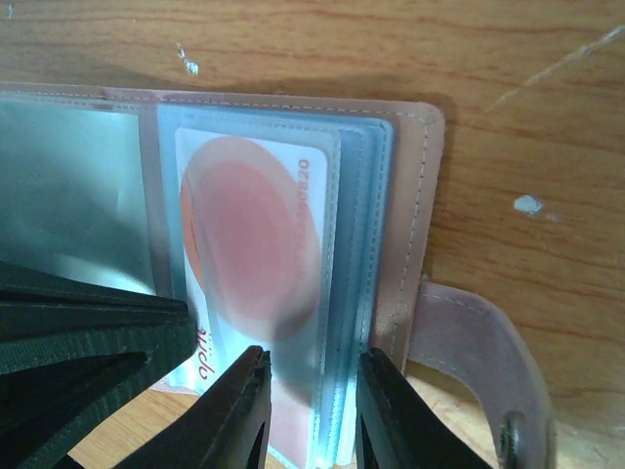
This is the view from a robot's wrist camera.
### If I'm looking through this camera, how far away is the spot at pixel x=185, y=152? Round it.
Maybe 4 in.

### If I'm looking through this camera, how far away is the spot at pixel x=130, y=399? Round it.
Maybe 5 in.

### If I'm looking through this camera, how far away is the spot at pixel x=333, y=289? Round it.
Maybe 4 in.

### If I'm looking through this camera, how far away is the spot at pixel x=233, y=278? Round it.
Maybe 4 in.

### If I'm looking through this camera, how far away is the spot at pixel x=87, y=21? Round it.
Maybe 5 in.

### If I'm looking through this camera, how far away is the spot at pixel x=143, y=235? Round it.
Maybe 5 in.

